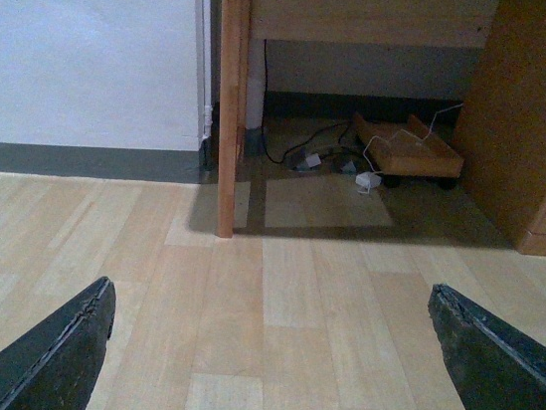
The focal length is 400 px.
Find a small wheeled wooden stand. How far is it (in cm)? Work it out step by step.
Location: (399, 151)
Endpoints: (367, 150), (456, 153)
Size in pixels = √((456 − 367)² + (153 − 150)²) = 89 px
Physical size ≈ 28.0 cm
Distance = focal length × physical size ÷ size in pixels = 400 × 28.0 ÷ 89 = 125.8 cm
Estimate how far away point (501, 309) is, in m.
0.824
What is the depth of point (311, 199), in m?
1.202
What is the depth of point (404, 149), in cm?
130.6
